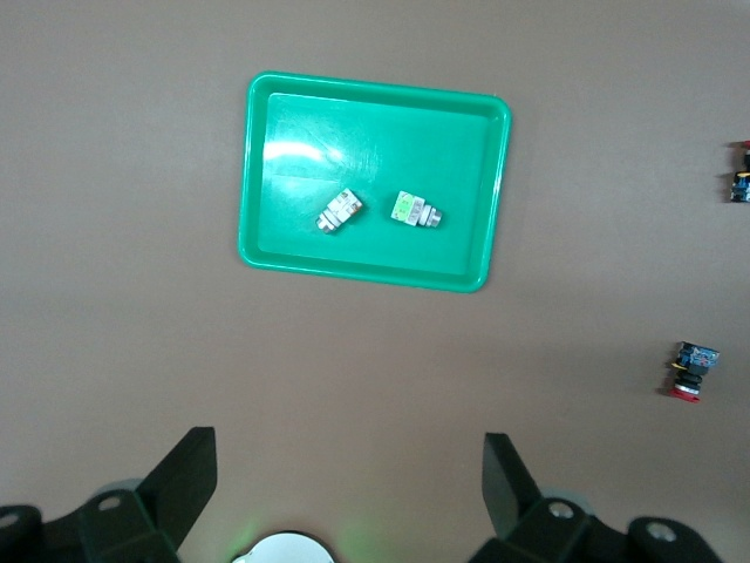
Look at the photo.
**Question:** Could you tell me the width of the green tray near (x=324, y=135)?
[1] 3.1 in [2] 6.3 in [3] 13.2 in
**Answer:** 3

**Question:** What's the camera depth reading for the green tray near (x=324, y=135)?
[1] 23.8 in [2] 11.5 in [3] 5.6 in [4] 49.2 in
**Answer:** 1

